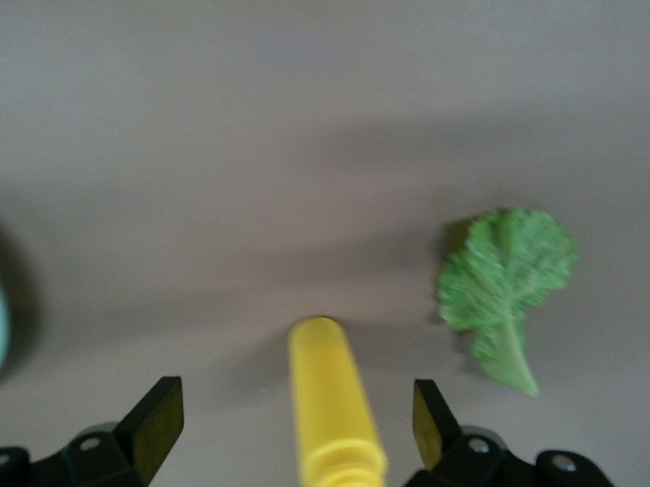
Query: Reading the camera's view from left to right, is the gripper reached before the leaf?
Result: yes
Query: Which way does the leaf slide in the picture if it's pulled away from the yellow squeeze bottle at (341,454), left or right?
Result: right
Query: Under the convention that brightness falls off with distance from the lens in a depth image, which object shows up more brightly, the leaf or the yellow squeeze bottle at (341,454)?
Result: the yellow squeeze bottle
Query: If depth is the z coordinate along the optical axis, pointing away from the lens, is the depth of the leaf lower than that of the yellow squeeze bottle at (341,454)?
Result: no
